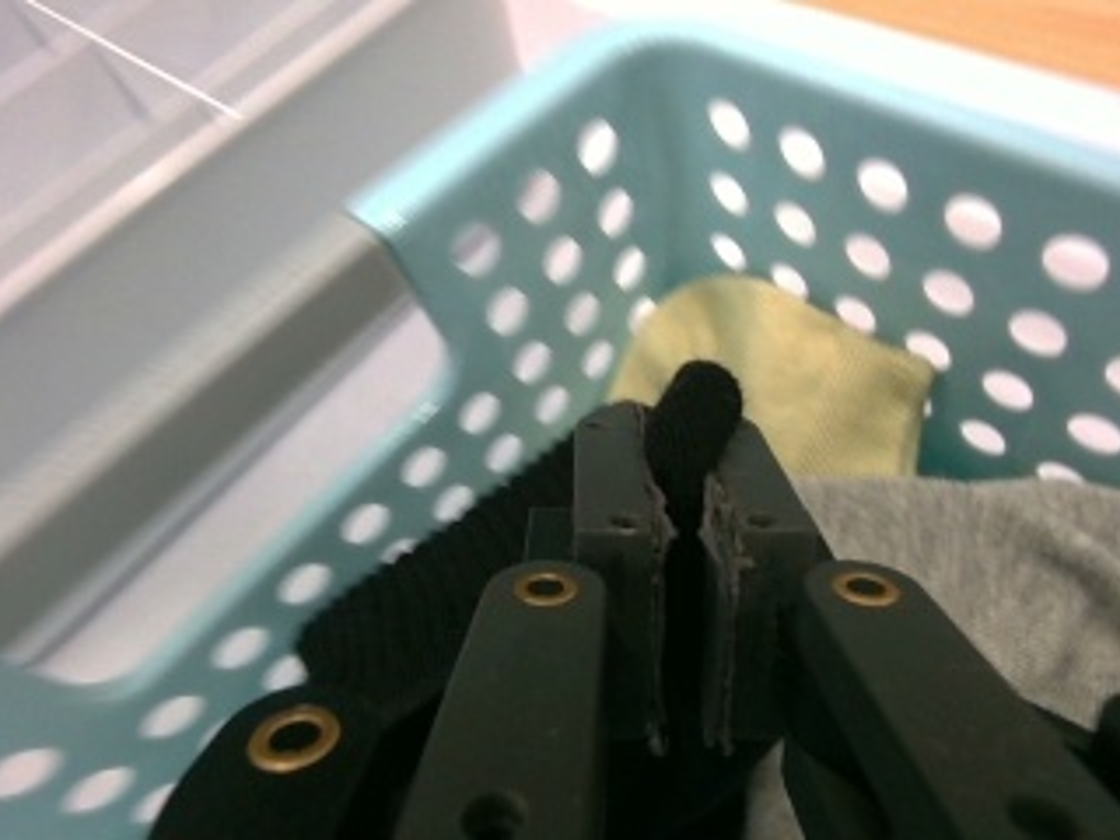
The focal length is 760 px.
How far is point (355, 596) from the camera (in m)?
0.114
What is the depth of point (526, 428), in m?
0.162
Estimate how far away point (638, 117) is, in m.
0.139
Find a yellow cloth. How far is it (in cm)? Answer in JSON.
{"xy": [810, 376], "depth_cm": 14.5}
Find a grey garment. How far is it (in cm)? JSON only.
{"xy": [1065, 561], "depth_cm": 9.3}
